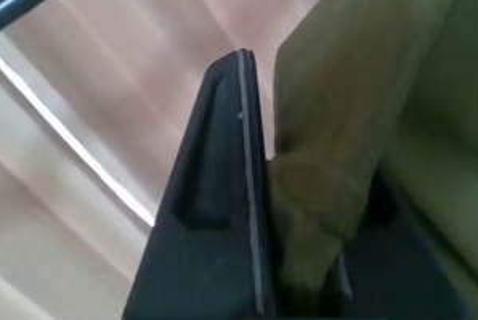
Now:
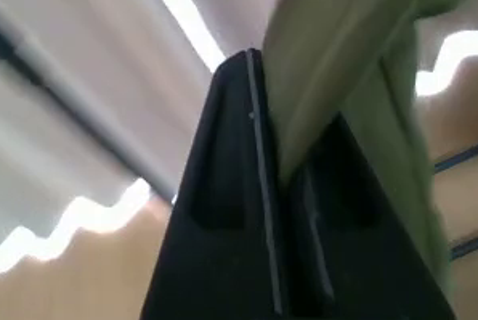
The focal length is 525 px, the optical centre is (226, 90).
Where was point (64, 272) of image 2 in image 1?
out of view
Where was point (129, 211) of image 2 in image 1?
out of view
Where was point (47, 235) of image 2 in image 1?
out of view
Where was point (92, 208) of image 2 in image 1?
out of view
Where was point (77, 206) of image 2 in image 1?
out of view
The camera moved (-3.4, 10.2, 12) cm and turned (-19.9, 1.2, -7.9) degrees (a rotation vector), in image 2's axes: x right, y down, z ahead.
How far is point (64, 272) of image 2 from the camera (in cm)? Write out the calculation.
In image 1: out of view, so can't triangulate
Depth by eye ≈ 114.3 cm
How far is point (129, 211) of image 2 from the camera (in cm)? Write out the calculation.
In image 1: out of view, so can't triangulate
Depth by eye ≈ 113.2 cm
